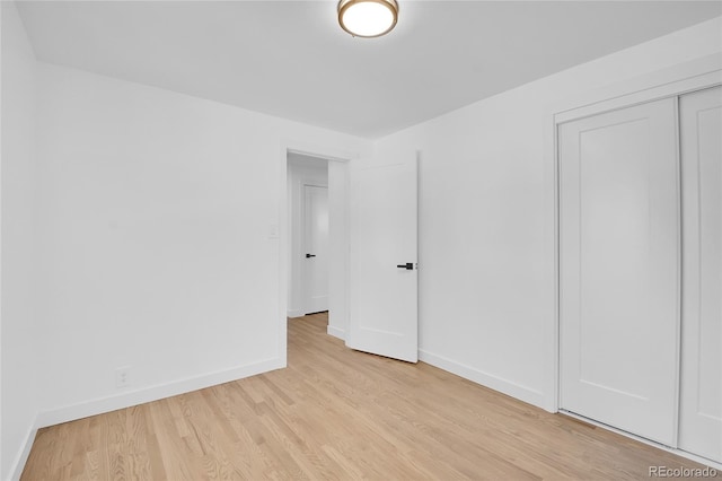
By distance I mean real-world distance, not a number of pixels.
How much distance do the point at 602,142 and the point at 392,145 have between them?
6.92ft

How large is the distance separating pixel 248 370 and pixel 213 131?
2150mm

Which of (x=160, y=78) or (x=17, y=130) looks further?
(x=160, y=78)

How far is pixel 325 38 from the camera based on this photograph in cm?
203

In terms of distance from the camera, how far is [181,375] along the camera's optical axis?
274cm

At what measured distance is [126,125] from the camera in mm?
2549

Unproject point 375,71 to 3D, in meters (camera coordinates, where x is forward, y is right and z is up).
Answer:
(2.44, 0.10, 1.22)

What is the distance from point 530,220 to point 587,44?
1185 millimetres

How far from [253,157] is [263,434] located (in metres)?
2.27

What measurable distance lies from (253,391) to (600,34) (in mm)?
3459

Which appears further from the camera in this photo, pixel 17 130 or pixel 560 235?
pixel 560 235

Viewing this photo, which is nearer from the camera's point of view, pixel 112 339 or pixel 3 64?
pixel 3 64

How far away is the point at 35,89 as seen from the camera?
2215 mm

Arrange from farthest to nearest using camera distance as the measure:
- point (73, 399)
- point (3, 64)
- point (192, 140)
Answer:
point (192, 140) > point (73, 399) > point (3, 64)

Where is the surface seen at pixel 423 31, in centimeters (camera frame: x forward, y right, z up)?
(196, 36, 122)

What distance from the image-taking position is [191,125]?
9.27 feet

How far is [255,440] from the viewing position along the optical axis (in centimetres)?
208

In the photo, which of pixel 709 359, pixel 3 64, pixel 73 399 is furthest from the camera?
pixel 73 399

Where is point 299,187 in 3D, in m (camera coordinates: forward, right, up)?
(5.45, -0.99, 0.85)

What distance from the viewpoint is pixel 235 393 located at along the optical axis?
8.97 feet

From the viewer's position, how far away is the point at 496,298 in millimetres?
2828

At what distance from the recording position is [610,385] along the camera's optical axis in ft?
7.33

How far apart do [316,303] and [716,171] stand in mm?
4895
